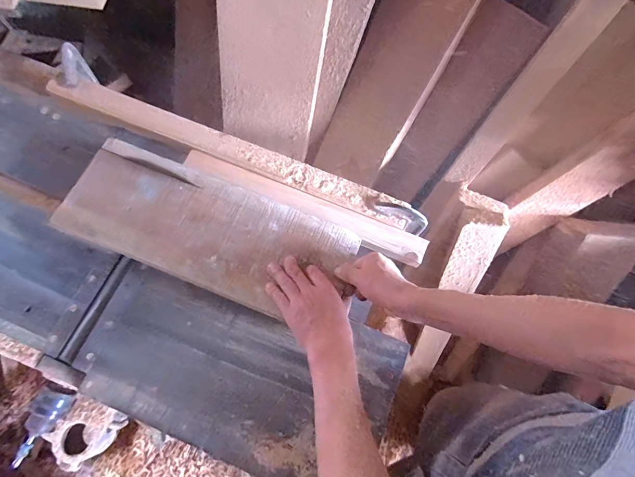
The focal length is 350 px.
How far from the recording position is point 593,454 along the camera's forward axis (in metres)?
0.302

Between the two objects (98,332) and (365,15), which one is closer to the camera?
(98,332)

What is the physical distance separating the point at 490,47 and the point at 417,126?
208mm

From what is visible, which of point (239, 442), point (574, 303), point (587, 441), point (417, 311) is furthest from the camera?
point (239, 442)

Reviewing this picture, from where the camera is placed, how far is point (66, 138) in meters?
0.683

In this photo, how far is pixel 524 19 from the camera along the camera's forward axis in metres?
0.568

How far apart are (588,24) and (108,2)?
3.415ft

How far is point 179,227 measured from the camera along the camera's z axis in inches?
22.32

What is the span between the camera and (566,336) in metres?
0.382

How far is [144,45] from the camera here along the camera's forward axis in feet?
3.219

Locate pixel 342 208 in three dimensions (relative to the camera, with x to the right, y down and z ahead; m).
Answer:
(0.044, -0.054, 0.624)

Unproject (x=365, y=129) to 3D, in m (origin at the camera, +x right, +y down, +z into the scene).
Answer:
(0.113, -0.259, 0.841)

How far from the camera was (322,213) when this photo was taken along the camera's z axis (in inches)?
24.75

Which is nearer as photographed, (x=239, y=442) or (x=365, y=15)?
(x=239, y=442)

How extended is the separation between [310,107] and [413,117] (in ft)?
0.776

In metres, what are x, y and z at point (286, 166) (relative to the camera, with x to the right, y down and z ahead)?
(-0.057, -0.130, 0.637)

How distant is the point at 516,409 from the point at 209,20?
1063 mm

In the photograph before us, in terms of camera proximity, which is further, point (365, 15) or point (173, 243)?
point (365, 15)

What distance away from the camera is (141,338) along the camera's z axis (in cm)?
56.5

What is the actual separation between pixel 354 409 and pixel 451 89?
0.632 m

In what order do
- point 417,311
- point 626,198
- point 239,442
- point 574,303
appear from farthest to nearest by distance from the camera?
1. point 626,198
2. point 239,442
3. point 417,311
4. point 574,303

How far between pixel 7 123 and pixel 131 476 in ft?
2.945

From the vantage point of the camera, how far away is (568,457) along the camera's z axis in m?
0.316
